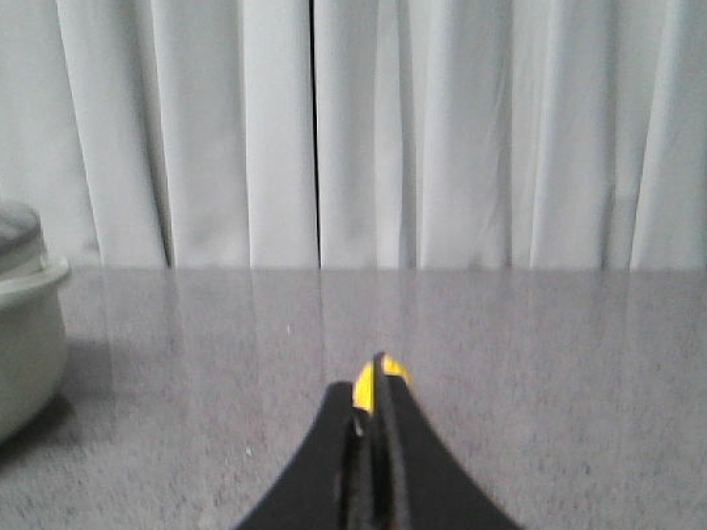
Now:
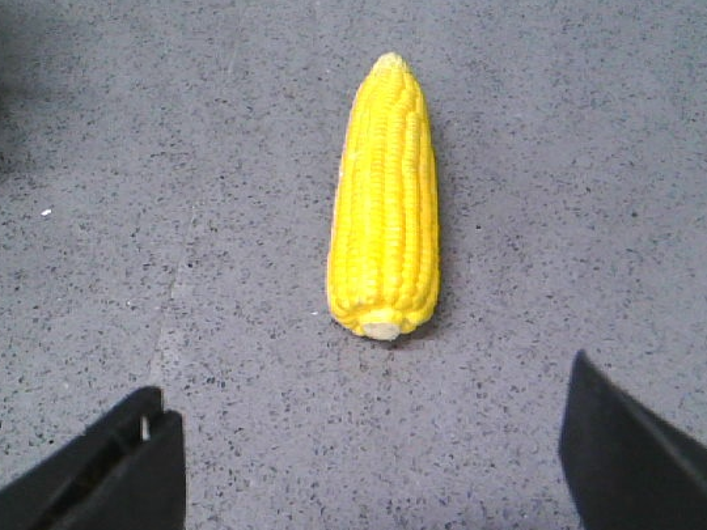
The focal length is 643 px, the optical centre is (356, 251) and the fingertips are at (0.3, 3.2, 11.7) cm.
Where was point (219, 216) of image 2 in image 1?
[243, 472]
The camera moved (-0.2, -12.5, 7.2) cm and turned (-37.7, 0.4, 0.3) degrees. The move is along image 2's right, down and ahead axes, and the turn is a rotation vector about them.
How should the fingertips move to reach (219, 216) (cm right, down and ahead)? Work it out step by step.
Match in image 1: (243, 472)
Lens distortion: small
Without the rotation = (243, 472) rotated by (37.7, -0.4, -0.3) degrees = (238, 34)
Disparity in y = 34 - 216 = -182 px
Pixels from centre = 34 - 251 = -217 px
Depth = (focal length * move down - pixels from centre * move ahead) / disparity = (643 * (-12.5) - (-217) * 7.2) / (-182) = (-8037.5 - (-1562.4)) / (-182) = -6475.1 / (-182) = 35.6 cm
Right of the camera = (x - centre x) * depth / focal length = (219 - 356) * 35.6 / 643 = -7.6 cm
Down from the camera = (y - centre y) * depth / focal length = (216 - 251) * 35.6 / 643 = -1.9 cm
From the fingertips = (right, down, depth) - fingertips = (-7.6, -1.9, 35.6) - (0.3, 3.2, 11.7) = (-7.9, -5.1, 23.9) cm
Between the fingers? no
